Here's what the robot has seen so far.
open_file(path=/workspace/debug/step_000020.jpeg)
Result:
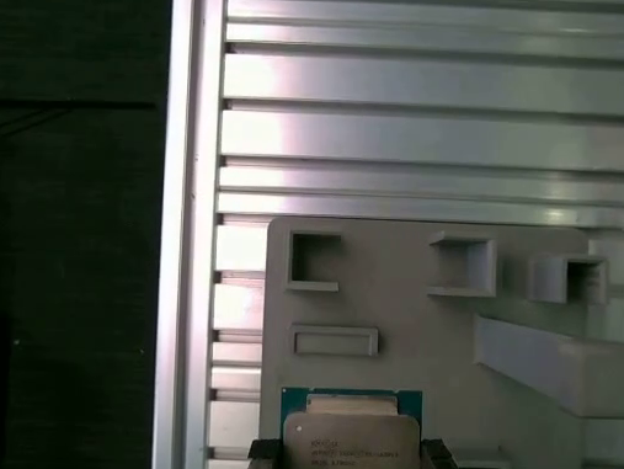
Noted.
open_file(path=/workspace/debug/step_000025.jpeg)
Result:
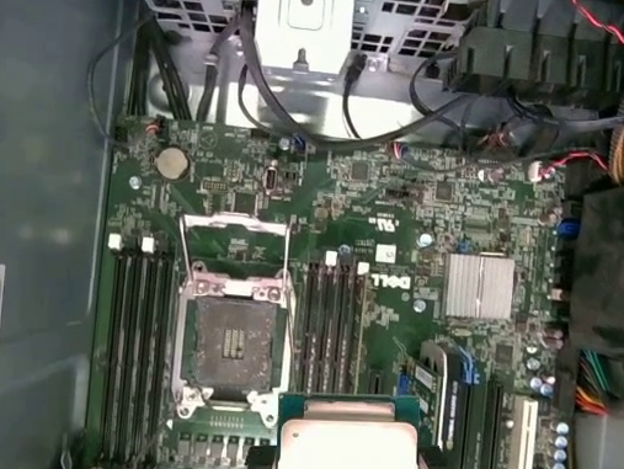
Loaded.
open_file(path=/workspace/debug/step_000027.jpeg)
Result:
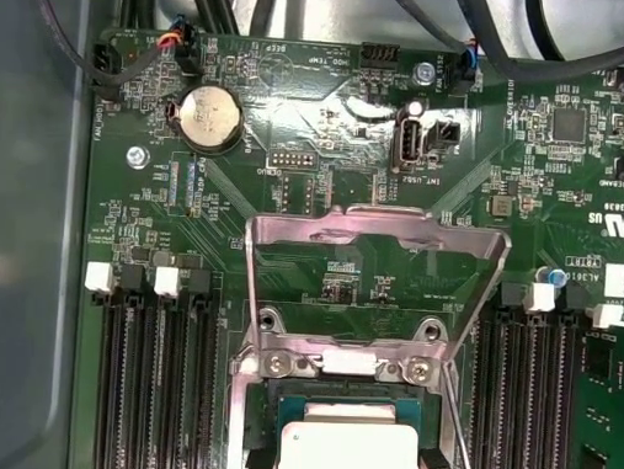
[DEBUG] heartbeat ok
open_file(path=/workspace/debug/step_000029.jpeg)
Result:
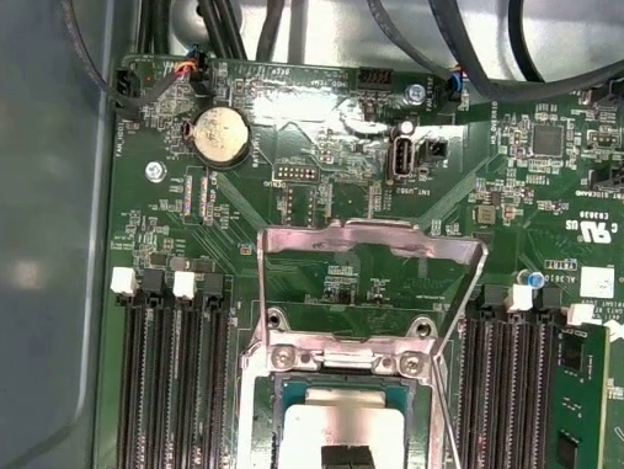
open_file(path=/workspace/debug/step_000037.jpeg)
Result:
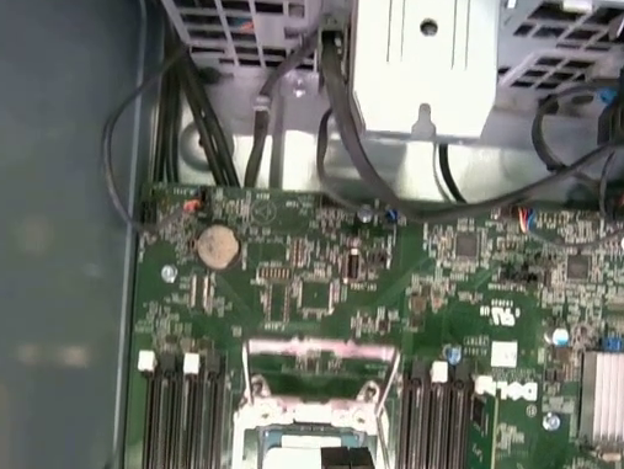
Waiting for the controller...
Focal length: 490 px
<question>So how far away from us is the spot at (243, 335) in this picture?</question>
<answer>236 mm.</answer>
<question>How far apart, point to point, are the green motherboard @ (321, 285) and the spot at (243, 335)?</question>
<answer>45 mm.</answer>
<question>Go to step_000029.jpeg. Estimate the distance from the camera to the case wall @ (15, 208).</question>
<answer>128 mm.</answer>
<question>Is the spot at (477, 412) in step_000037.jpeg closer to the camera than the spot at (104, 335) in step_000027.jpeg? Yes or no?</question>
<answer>No.</answer>
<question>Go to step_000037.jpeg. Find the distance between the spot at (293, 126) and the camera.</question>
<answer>259 mm.</answer>
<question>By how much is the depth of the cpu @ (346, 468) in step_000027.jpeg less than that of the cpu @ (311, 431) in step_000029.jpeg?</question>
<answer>24 mm.</answer>
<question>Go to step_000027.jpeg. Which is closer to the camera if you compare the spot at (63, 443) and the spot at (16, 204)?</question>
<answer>The spot at (16, 204).</answer>
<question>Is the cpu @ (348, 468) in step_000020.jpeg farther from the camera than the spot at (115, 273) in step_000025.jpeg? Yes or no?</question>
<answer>No.</answer>
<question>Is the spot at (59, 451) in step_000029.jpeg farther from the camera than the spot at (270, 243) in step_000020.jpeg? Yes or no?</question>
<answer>No.</answer>
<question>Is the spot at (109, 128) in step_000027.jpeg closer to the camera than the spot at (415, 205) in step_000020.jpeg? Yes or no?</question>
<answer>Yes.</answer>
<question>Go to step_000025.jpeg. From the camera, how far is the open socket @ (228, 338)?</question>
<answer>315 mm.</answer>
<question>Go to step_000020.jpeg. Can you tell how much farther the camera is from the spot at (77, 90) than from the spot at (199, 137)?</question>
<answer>857 mm.</answer>
